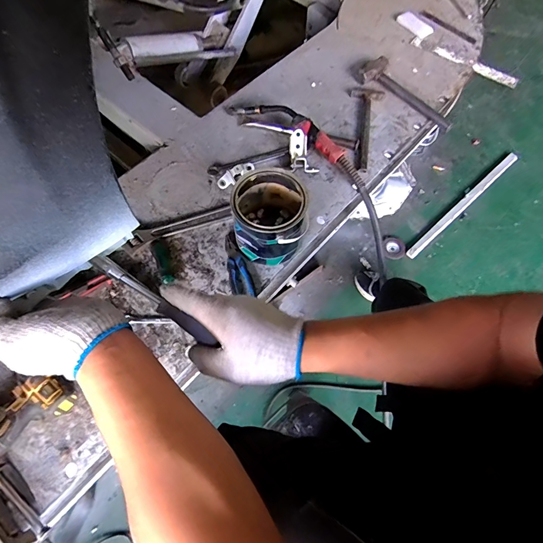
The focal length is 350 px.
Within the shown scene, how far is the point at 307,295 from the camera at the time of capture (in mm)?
1322

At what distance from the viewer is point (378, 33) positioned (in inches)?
47.86

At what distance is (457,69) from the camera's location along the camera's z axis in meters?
1.120

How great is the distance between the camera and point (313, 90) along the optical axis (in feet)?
3.571

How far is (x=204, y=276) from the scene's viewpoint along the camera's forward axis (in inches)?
32.09

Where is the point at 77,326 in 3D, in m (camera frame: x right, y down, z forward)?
(-0.178, 0.051, 0.327)

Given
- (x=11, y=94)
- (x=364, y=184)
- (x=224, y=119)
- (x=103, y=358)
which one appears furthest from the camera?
(x=224, y=119)

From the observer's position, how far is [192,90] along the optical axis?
159.5 centimetres

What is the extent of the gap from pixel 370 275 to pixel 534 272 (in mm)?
697

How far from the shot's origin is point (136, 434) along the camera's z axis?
0.975 feet

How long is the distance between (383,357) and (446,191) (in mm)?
1411

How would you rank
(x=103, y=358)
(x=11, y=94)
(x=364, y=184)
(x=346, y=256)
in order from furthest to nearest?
(x=346, y=256)
(x=364, y=184)
(x=103, y=358)
(x=11, y=94)

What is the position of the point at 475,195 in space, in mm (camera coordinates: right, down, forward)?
(897, -332, 1557)

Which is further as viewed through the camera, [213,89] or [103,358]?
[213,89]

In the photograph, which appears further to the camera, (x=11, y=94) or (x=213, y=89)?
(x=213, y=89)

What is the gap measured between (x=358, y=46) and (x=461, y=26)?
14.52 inches

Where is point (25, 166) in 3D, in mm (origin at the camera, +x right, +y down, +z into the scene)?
(-176, -75, 253)

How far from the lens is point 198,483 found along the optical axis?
0.287 metres

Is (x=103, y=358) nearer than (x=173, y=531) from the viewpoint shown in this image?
No

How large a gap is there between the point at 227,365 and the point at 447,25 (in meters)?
1.443

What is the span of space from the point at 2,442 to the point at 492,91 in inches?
91.37

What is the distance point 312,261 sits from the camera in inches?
55.55

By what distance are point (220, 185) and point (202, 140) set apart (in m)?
0.176
